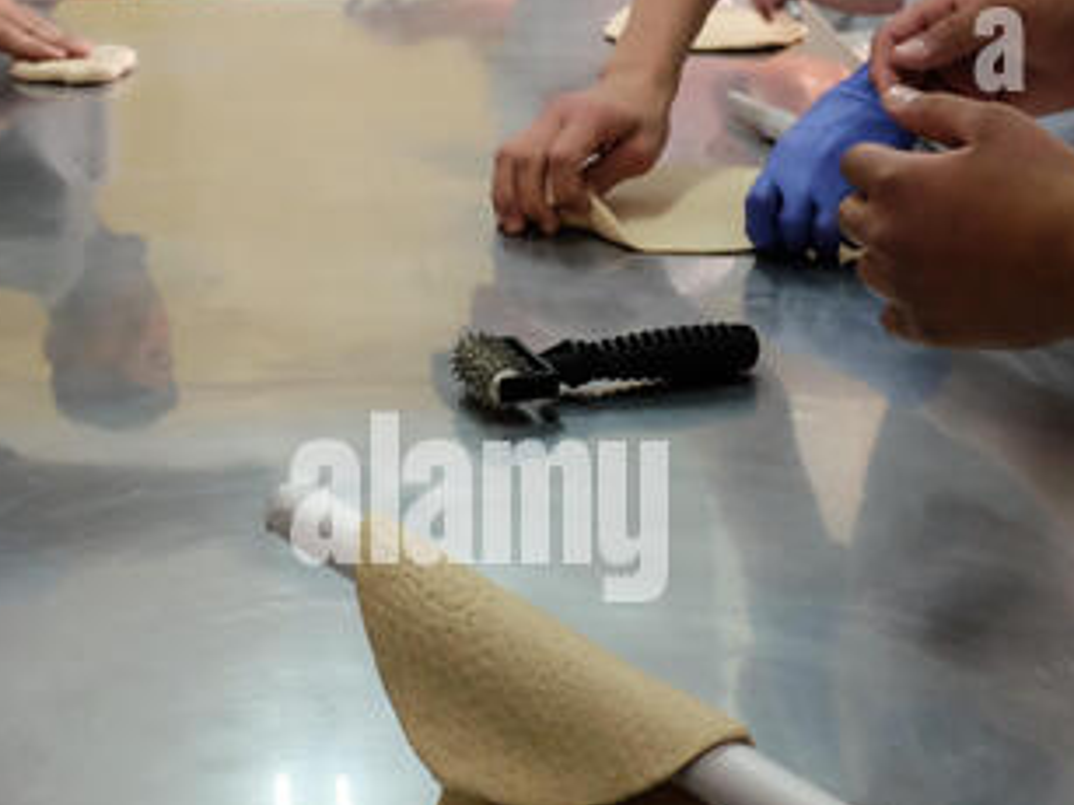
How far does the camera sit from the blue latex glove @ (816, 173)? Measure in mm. about 1174 mm
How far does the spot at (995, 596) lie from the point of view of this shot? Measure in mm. about 932 mm
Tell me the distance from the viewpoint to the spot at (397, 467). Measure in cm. about 100.4 cm
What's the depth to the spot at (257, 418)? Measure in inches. about 41.0 in
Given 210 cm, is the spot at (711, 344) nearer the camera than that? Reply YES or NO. YES
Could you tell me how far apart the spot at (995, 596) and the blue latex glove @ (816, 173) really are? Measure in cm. about 33.2 cm
